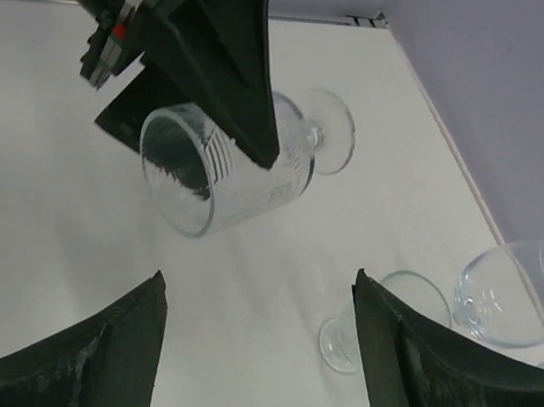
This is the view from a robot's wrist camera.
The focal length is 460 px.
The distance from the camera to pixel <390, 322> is 10.1 centimetres.
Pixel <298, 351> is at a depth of 40.8 centimetres.
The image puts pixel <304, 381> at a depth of 39.6 centimetres.
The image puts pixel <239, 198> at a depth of 22.7 centimetres.
